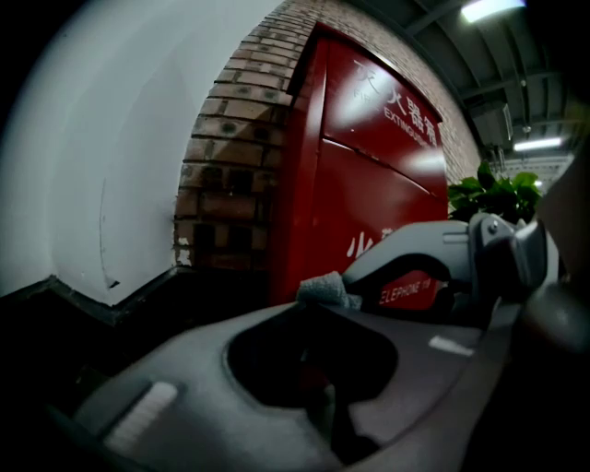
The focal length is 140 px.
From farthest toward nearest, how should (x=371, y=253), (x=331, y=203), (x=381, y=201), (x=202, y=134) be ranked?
(x=202, y=134) > (x=381, y=201) > (x=331, y=203) > (x=371, y=253)

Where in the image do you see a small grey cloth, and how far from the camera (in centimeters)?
[325, 288], 10.0 centimeters

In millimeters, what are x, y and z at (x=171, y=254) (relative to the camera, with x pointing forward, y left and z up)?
(232, 276, -46)

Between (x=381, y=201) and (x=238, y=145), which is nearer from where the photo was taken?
(x=381, y=201)

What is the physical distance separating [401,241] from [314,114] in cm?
13.1

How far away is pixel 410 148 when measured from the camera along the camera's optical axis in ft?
0.503

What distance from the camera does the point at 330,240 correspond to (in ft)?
0.397

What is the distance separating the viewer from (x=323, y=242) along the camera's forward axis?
4.68 inches

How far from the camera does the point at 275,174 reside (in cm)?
29.1

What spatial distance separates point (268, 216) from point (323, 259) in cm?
20.7

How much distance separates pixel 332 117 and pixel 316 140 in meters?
0.036

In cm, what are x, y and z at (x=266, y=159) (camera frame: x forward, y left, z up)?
(28.3, 7.5, 16.6)

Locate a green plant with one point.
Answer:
(498, 194)

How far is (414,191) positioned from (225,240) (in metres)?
0.348

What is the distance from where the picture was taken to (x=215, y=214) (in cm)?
26.2

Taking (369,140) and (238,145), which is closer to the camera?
(369,140)

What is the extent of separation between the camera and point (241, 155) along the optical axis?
265 mm

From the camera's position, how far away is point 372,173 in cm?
13.2

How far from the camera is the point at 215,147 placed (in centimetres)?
24.5
